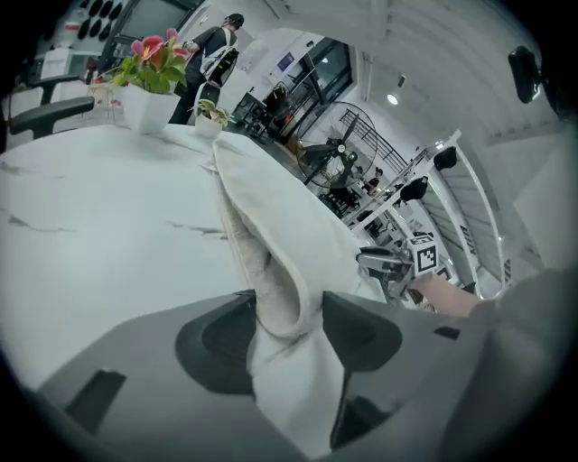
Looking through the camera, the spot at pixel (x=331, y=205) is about 2.75 metres away.
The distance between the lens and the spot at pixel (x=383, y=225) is 2.15 metres.
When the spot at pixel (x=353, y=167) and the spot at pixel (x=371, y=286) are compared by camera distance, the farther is the spot at pixel (x=353, y=167).
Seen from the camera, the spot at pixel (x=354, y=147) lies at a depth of 1.06 metres.
